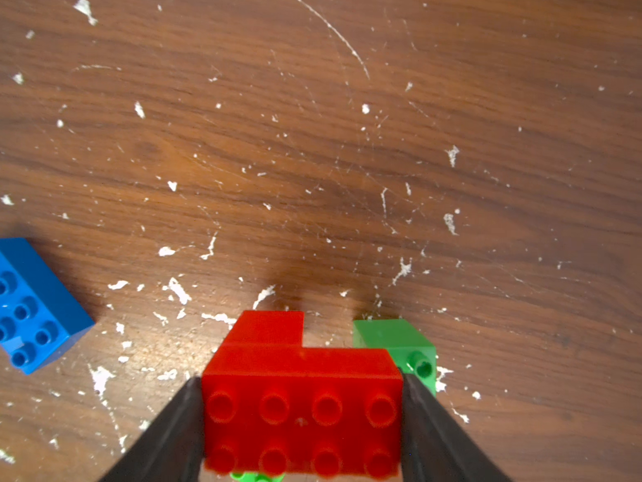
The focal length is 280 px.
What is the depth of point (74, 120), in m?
0.164
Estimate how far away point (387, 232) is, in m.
0.165
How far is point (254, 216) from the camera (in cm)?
16.5
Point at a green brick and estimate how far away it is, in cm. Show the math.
Location: (391, 334)
Endpoints: (357, 320), (435, 367)
Size in pixels = sqrt((435 - 357)**2 + (367 - 320)**2) = 91 px
Real size ~ 4.5 cm
Depth = focal length * real size / size in pixels = 280 * 4.5 / 91 = 13.8 cm
